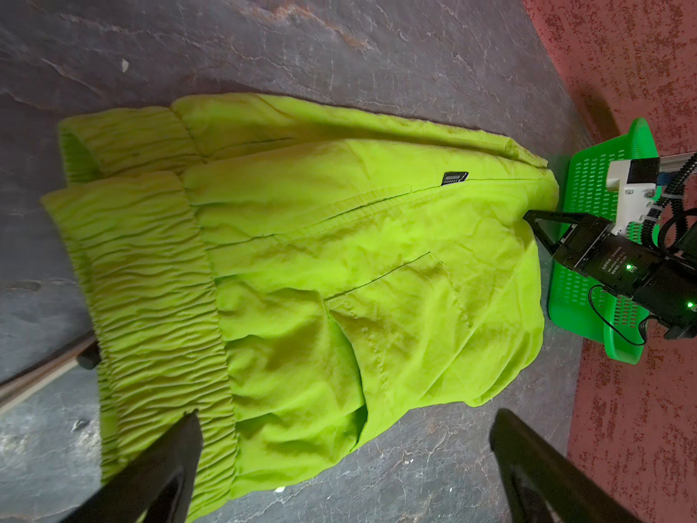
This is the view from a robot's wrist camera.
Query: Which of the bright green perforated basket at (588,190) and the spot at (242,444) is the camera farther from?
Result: The bright green perforated basket at (588,190), it's more distant.
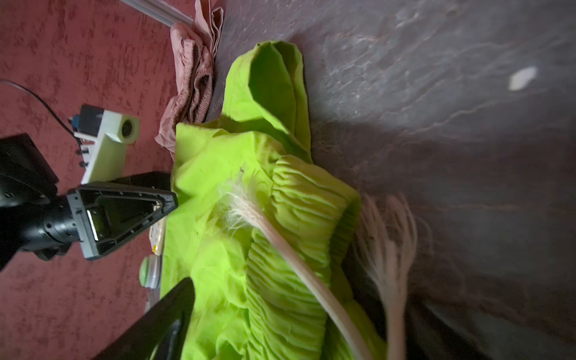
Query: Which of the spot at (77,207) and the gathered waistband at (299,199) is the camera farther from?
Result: The spot at (77,207), it's more distant.
